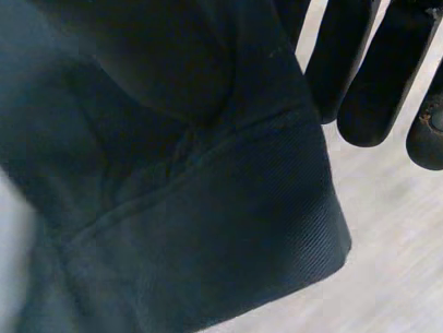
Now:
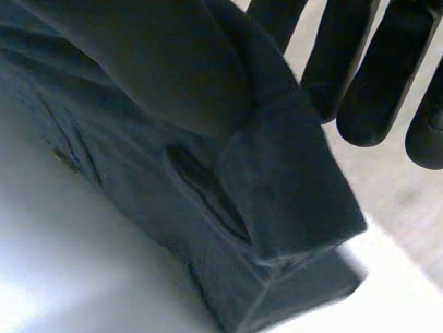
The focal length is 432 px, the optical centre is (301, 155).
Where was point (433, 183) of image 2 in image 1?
[264, 322]
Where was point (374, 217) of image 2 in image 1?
out of view
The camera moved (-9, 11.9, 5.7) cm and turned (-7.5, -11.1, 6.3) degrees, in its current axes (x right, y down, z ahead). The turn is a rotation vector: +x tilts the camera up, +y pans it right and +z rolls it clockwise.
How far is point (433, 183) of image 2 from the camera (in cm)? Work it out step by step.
In image 1: (264, 322)
Lens distortion: small
Without the rotation = (264, 322) rotated by (7.5, 11.1, -6.3) degrees = (363, 259)
Parallax in y = 259 − 183 = 76 px
Pixels from centre = 259 − 155 = 104 px
Depth = (focal length × move down − pixels from centre × move ahead) ÷ parallax = (432 × 11.9 − 104 × 5.7) ÷ 76 = (5140.8 − 592.8) ÷ 76 = 4548 ÷ 76 = 59.8 cm
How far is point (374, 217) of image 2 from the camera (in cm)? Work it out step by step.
In image 1: out of view, so can't triangulate
Estimated depth ≈ 63.6 cm
